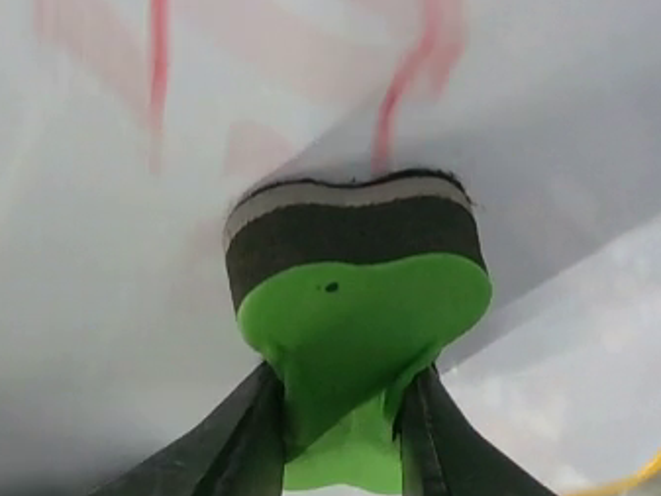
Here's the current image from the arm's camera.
- Does the eraser @ [355, 281] sit beyond the 20 cm mark from the camera?
- Nope.
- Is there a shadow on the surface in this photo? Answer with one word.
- Yes
- please estimate depth for the point at [26, 148]
No need to be exact.
- 10 cm.
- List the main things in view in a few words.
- Green eraser, dark gripper fingers, white surface with red marks.
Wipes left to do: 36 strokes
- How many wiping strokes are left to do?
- There are 36 strokes left to do.
- Does the point at [548, 124] lie beyond 20 cm of the camera?
- Nope.
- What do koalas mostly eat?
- Koalas mostly eat eucalyptus leaves.
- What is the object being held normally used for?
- It is normally used for wiping marker off a whiteboard.
